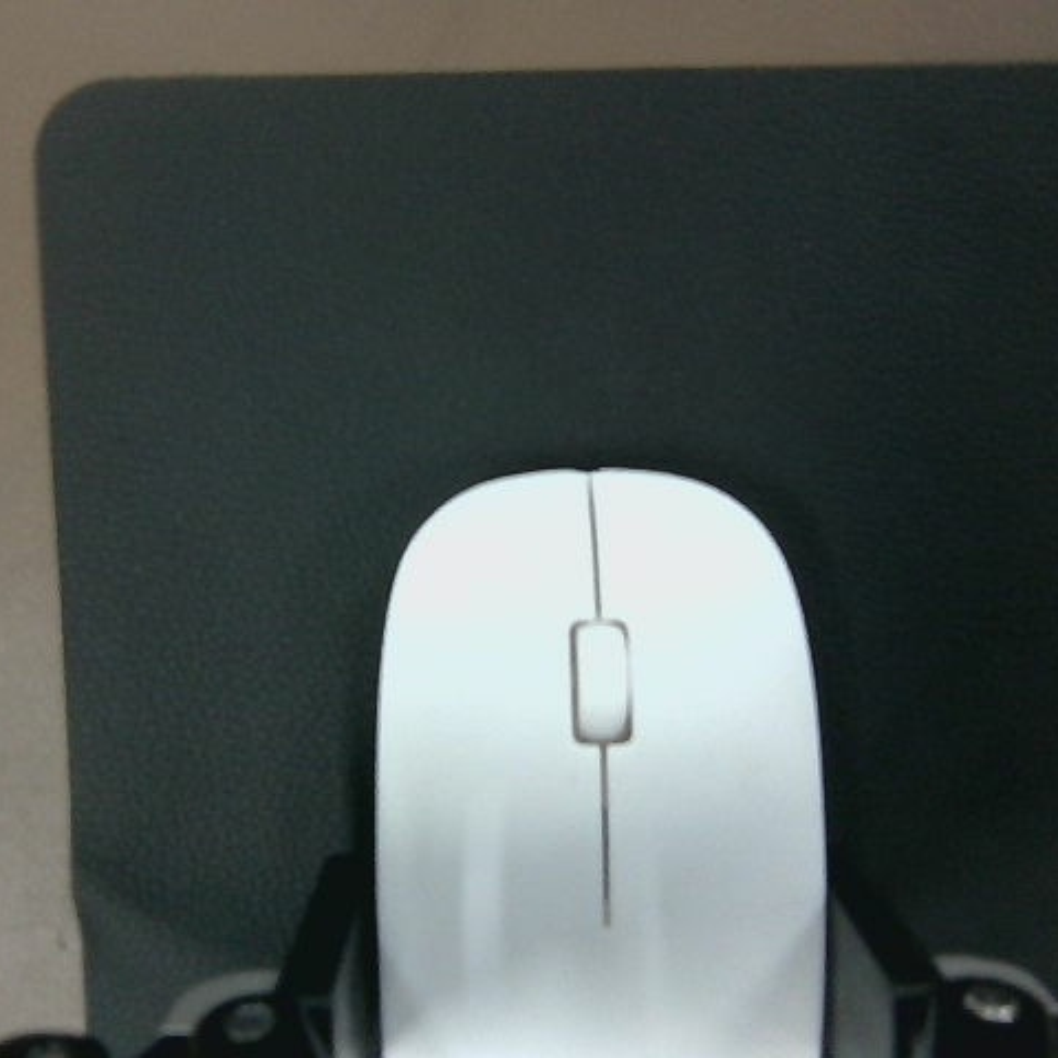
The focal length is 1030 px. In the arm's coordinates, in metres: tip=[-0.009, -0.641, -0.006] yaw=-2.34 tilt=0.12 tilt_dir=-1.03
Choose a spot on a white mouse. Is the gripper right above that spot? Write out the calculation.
White mouse: at (598, 774)
Spot straight below the gripper: (584, 898)
Error right in the image ≈ -0.002 m
Error up in the image ≈ 0.026 m
Image right, in the arm's axes = (cos(yaw), sin(yaw)) = (cos(-2.34), sin(-2.34)) = (-0.696, -0.718)
Image up, in the arm's axes = (-sin(yaw), cos(yaw)) = (0.718, -0.696)
Move = error right × image right + error up × image up = -0.002 × (-0.696, -0.718) + 0.026 × (0.718, -0.696) = (0.020, -0.017) m
Goal = tip + move = (-0.009, -0.641) + (0.020, -0.017) = (0.011, -0.658) m
Length of the move = √(0.020² + (-0.017)²) = 0.026 m
Lined up (within 0.02 m)? 0.026 ≥ 0.02, so no
